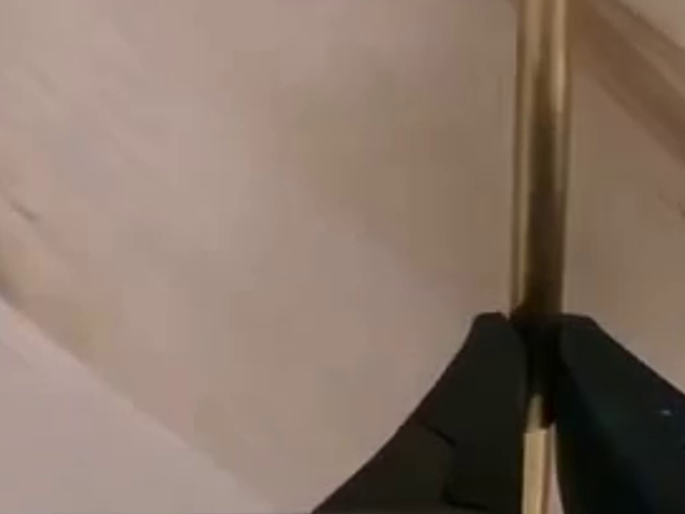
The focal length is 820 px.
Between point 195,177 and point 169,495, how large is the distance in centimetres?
5.2

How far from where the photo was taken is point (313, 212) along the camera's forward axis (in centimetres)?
11.8

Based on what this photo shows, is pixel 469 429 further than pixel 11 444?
No

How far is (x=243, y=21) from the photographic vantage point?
0.369 ft

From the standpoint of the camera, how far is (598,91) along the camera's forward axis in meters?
0.102

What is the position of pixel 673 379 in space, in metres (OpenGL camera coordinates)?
(0.047, -0.017, -0.111)

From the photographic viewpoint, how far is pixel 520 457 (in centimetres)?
6.9

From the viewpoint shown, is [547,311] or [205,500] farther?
[205,500]

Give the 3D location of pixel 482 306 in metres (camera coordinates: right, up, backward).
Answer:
(0.020, -0.007, -0.115)

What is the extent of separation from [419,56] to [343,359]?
0.045 m

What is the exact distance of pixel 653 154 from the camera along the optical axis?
0.103 meters

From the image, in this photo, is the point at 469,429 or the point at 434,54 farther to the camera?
the point at 434,54

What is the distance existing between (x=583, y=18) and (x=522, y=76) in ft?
0.035

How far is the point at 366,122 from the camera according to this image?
11.2cm

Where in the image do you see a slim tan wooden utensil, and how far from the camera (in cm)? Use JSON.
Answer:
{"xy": [545, 49], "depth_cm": 10.0}

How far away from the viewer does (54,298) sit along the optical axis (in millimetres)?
132

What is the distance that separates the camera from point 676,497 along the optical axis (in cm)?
6.1
